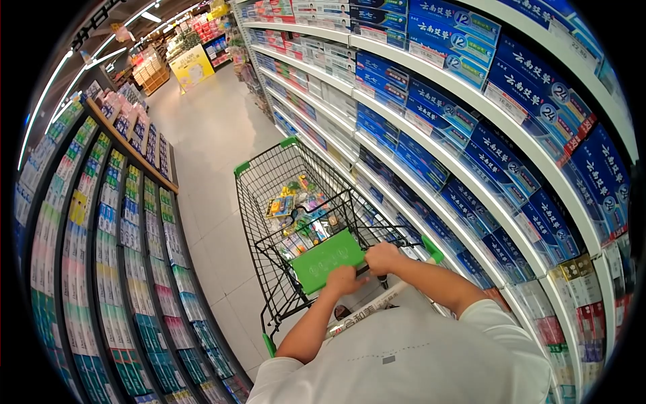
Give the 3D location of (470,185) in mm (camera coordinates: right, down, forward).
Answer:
(411, -75, 500)

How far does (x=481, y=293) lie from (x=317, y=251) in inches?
23.35

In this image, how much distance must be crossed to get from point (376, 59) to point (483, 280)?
0.940m

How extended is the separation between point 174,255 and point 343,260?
4.977ft

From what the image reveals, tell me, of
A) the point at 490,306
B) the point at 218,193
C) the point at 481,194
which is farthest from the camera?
the point at 218,193

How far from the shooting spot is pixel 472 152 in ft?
1.439

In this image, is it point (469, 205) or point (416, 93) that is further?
point (469, 205)

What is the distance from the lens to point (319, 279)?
2.380 ft

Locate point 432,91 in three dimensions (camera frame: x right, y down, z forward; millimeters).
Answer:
(270, -319, 433)

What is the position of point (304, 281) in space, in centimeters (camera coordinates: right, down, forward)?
(-9.6, 26.0, 72.9)

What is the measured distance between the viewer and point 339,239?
78.1 cm

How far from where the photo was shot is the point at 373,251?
558 mm

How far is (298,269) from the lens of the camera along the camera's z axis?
2.460 feet

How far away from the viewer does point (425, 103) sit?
48.1 centimetres

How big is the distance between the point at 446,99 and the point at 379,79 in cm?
24.5

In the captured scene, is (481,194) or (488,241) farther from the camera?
(488,241)

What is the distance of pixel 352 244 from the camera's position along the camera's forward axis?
2.540 ft

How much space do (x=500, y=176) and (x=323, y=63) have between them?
2.564ft

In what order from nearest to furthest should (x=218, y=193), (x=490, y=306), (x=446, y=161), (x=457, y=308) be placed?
(x=490, y=306), (x=457, y=308), (x=446, y=161), (x=218, y=193)

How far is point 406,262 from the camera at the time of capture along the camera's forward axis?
47.0 cm

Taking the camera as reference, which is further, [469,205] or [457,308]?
[469,205]

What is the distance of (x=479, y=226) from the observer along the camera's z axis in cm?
55.8

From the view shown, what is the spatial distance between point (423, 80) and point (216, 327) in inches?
77.00
